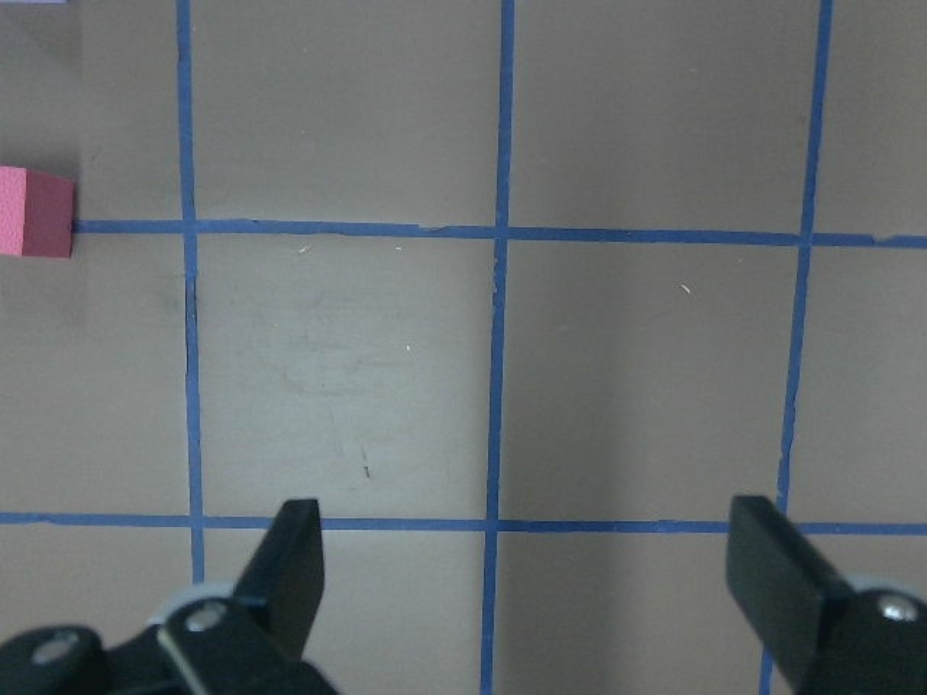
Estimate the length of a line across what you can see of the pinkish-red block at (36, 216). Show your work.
Actual span ≈ 5.9 cm
Endpoints: (35, 257), (38, 171)
Span in the image = √((38 - 35)² + (257 - 171)²) = 86 px
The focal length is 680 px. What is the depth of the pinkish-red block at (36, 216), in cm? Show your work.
Distance from the camera = focal length × actual span / span in the image = 680 × 5.9 / 86 = 46.7 cm
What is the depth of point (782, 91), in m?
0.517
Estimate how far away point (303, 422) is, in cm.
54.1
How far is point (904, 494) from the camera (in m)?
0.562
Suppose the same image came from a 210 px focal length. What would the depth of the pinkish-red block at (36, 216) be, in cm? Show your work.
Distance from the camera = focal length × actual span / span in the image = 210 × 5.9 / 86 = 14.4 cm
